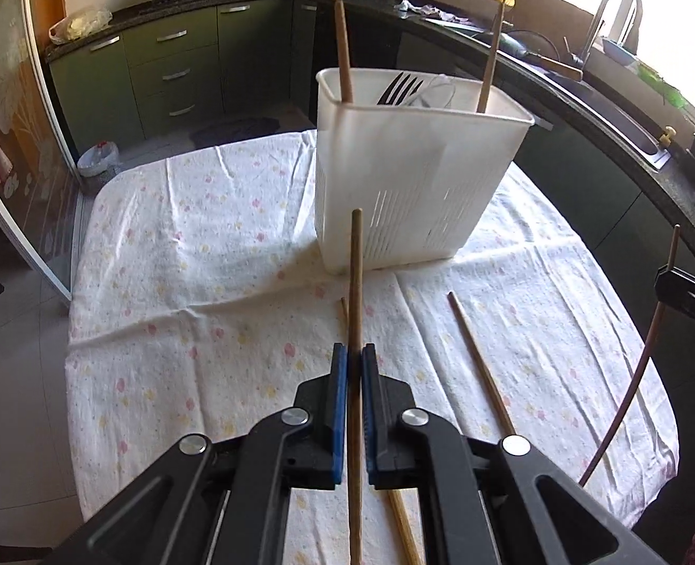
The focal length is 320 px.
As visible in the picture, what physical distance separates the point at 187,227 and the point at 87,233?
0.138 m

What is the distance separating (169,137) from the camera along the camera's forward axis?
4.940 ft

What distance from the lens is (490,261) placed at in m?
0.307

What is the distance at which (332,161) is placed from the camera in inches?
7.25

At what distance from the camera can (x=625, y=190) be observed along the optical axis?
45.1cm

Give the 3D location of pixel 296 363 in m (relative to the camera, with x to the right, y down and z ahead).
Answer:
(-0.038, 0.060, 0.236)

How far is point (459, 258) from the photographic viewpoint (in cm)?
30.8

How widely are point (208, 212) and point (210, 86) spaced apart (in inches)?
62.25

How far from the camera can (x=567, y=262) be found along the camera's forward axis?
0.330 metres

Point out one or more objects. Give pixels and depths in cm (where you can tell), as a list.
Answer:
- fork (395, 88): 19.7 cm
- brown chopstick (355, 299)
- white utensil basket (408, 183): 20.5 cm
- table (171, 257): 27.3 cm
- thin dark chopstick (645, 352)

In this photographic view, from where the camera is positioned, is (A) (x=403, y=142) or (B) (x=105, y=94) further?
(B) (x=105, y=94)

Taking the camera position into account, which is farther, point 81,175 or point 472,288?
point 81,175

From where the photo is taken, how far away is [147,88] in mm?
1194

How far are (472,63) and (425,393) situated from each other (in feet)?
2.629

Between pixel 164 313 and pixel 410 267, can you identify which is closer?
pixel 164 313

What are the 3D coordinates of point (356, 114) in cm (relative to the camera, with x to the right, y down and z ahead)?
(0.4, -8.7, 15.2)

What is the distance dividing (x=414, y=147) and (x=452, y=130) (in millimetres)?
26

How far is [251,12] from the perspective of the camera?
115.0cm
